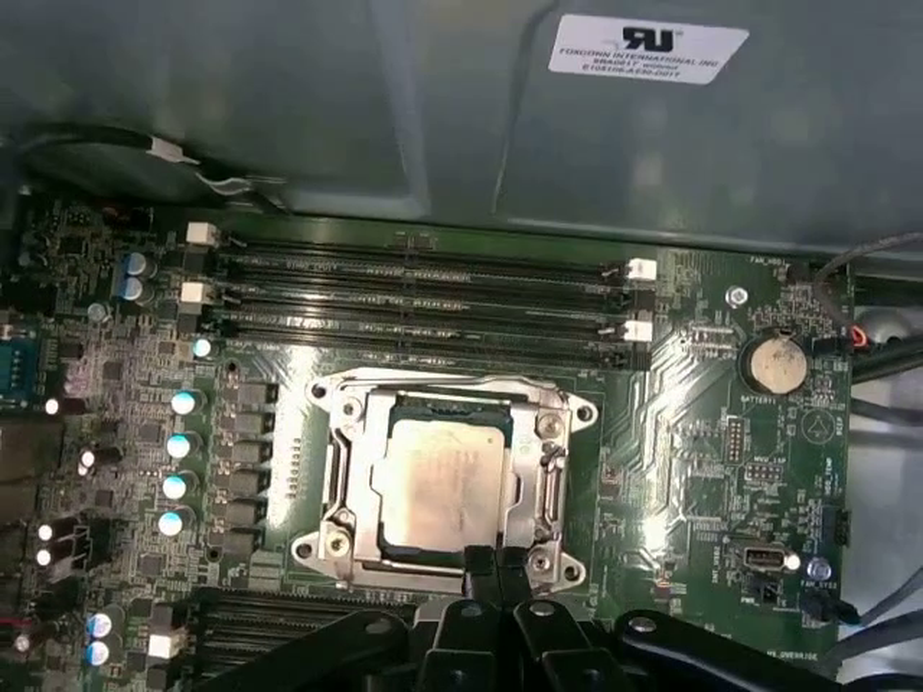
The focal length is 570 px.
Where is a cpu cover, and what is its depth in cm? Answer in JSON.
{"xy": [346, 467], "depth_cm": 19.7}
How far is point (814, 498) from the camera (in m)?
0.202
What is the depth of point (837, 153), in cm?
12.8
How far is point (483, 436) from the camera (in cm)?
19.4
